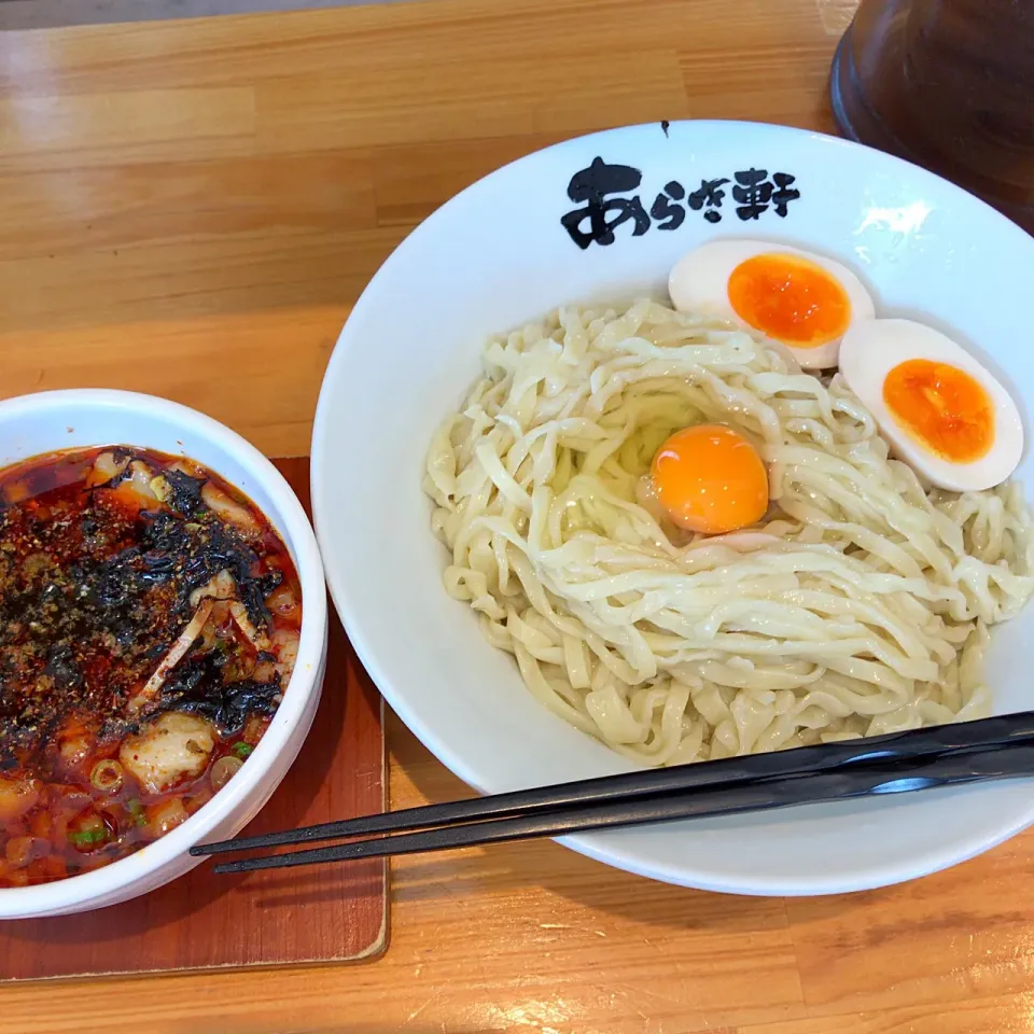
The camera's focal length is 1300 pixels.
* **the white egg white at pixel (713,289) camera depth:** 37 cm
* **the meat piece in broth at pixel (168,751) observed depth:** 29 cm
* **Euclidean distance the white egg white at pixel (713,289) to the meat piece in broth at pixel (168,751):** 19 cm
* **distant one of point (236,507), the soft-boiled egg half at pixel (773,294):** the soft-boiled egg half at pixel (773,294)
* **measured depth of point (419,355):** 34 cm
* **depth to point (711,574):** 33 cm
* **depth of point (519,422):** 35 cm
